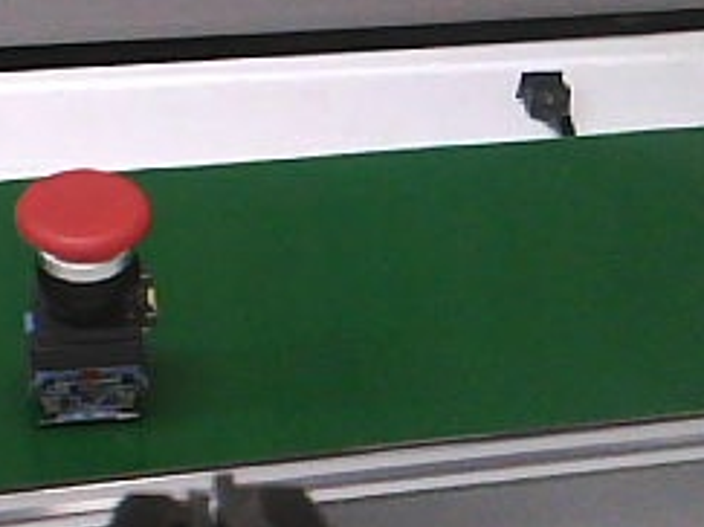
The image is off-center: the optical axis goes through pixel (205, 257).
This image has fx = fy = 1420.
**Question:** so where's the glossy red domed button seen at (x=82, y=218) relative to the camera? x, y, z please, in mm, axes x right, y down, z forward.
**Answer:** (-35, -11, 403)

